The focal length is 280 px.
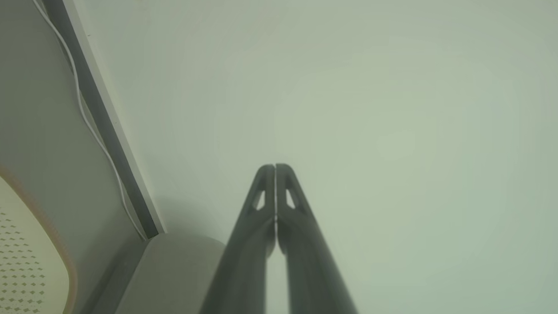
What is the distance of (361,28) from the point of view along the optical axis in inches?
22.93

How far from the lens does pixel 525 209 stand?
795 millimetres

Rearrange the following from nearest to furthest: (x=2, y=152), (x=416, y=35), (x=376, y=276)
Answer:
(x=2, y=152) < (x=416, y=35) < (x=376, y=276)

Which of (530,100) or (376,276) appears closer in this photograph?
(530,100)

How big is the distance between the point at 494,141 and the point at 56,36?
1.090 m

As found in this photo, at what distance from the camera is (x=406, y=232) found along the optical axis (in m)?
0.883

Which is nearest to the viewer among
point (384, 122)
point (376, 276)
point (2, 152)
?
point (2, 152)

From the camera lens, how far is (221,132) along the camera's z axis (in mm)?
739

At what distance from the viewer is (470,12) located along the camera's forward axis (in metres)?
0.552

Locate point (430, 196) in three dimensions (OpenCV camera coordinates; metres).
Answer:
(0.441, 0.114, 0.806)

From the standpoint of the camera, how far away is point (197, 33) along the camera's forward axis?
60.5cm

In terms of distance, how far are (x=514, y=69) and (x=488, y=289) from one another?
82.8 centimetres

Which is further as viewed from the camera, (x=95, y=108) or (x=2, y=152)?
(x=95, y=108)

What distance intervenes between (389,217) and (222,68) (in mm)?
650

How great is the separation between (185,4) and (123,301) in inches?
26.37

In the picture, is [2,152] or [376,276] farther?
[376,276]

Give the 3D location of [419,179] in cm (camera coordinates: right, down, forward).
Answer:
(39.5, 6.3, 77.8)

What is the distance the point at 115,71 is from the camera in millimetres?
663

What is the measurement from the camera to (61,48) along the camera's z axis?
2.025 feet

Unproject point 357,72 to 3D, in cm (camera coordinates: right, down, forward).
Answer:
(18.1, -19.5, 63.3)

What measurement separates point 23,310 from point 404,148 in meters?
0.843

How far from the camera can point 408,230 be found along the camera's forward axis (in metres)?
0.880

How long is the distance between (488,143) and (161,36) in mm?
840
